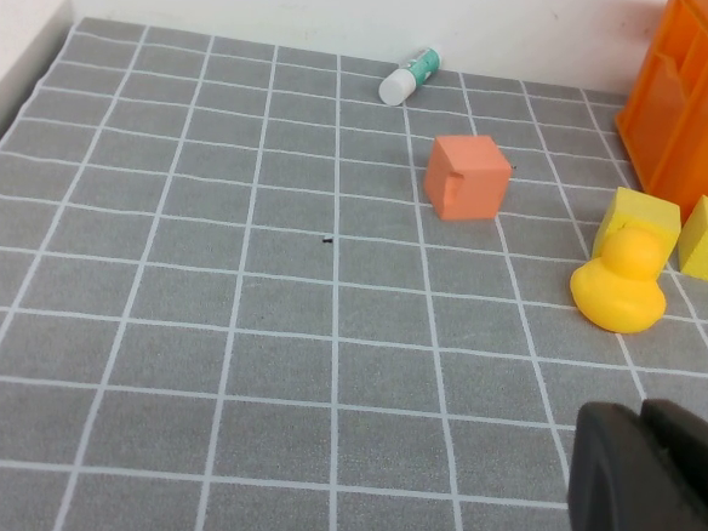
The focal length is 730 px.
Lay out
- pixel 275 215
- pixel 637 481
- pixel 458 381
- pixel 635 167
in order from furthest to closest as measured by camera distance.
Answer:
pixel 635 167
pixel 275 215
pixel 458 381
pixel 637 481

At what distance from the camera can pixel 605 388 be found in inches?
14.17

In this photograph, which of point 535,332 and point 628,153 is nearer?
point 535,332

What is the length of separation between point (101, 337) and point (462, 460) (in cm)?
17.2

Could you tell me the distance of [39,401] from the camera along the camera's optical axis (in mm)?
307

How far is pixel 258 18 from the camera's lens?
0.579m

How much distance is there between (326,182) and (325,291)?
101 mm

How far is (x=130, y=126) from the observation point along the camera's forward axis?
475mm

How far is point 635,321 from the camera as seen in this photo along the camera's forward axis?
38.1cm

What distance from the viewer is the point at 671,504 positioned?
0.260 ft

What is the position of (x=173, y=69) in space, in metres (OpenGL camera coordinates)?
(-0.132, 0.144, -0.541)

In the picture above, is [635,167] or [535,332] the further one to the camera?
[635,167]

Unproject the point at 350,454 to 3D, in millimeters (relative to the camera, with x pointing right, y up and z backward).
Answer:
(-1, -80, -310)

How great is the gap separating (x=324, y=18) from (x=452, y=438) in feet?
1.236

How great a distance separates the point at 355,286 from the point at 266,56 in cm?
26.5

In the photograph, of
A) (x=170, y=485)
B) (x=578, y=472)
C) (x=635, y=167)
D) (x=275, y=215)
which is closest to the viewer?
(x=578, y=472)

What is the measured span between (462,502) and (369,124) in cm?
29.8

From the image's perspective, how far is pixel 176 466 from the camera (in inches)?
11.55

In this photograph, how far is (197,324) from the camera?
353 mm

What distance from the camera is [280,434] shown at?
0.312 meters

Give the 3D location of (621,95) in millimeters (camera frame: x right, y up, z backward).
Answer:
(220, 141, -612)

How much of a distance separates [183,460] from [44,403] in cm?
6.5

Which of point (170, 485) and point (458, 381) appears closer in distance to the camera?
point (170, 485)
